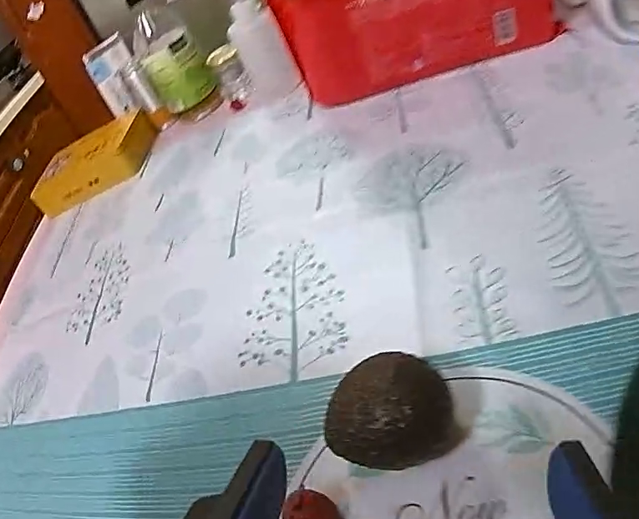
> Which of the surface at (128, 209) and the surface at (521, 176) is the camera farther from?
The surface at (128, 209).
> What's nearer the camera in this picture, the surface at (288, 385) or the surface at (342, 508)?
The surface at (342, 508).
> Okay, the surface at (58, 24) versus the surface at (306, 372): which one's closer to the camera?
The surface at (306, 372).
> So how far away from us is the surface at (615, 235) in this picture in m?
0.297 m.
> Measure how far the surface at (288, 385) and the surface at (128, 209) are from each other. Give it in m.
0.352 m.
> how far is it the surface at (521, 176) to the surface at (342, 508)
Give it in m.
0.270 m.
